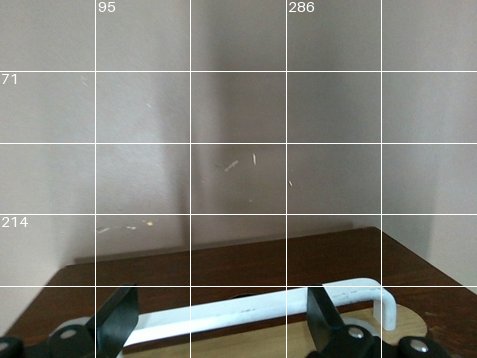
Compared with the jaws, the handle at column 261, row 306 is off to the right.
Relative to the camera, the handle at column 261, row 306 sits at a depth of 16.8 cm.
